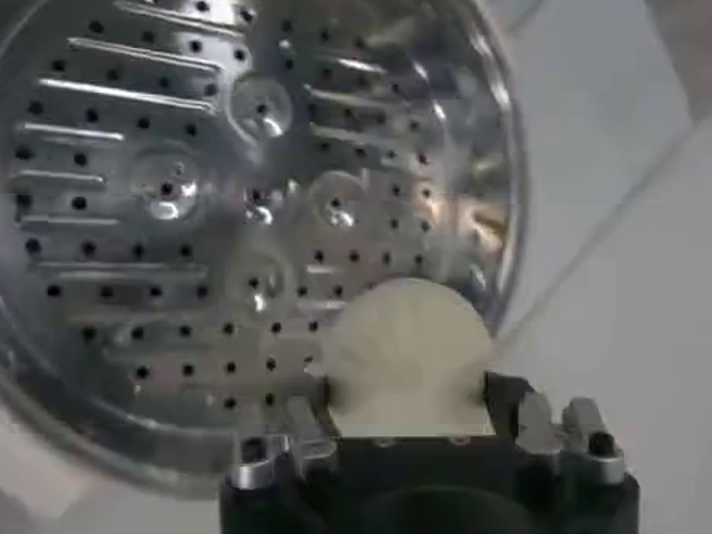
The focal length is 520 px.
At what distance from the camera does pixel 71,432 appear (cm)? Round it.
Pixel 71,432 sits about 23 cm away.
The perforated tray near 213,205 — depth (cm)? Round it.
The depth is 31 cm.
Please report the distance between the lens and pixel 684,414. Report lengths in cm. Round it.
Looks like 53 cm.
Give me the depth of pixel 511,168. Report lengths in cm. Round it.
Maybe 31 cm.
